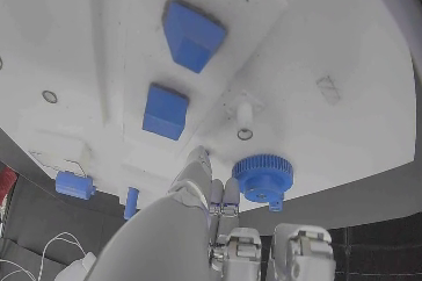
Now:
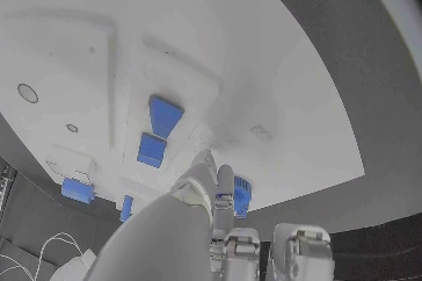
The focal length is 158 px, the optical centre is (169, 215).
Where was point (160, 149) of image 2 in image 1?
[180, 109]
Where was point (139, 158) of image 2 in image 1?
[147, 127]
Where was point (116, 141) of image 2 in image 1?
[112, 110]
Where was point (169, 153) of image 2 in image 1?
[193, 118]
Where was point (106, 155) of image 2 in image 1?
[100, 134]
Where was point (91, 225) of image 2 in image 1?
[96, 221]
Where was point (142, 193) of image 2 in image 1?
[149, 184]
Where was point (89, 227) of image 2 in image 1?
[95, 223]
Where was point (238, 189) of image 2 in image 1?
[278, 173]
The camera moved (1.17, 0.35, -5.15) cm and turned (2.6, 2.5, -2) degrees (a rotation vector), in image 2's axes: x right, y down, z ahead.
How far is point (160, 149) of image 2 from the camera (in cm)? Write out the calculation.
Same point in image 1: (180, 109)
Lens distortion: too large to triangulate
Depth ≈ 13.0 cm
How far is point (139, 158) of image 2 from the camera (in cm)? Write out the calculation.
Same point in image 1: (147, 127)
Lens distortion: too large to triangulate
Depth ≈ 13.1 cm
